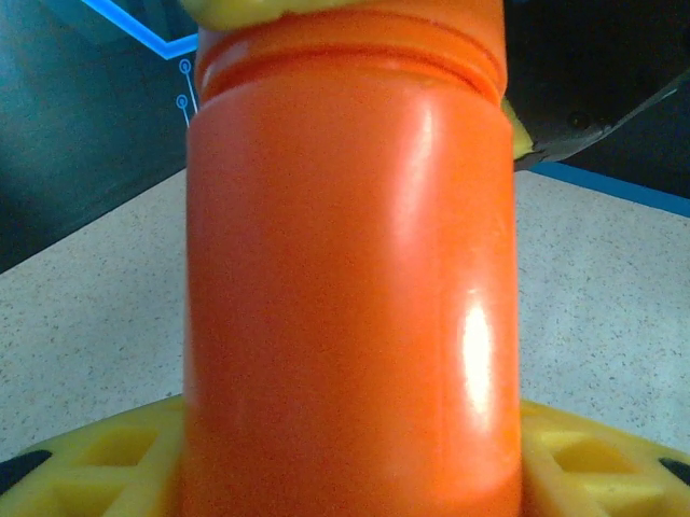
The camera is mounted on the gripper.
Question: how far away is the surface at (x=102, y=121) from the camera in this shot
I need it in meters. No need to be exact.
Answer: Approximately 0.47 m.

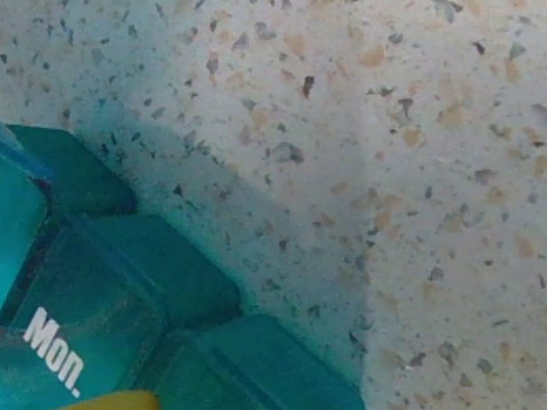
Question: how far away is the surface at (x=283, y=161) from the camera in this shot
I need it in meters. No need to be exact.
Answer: Approximately 0.11 m.

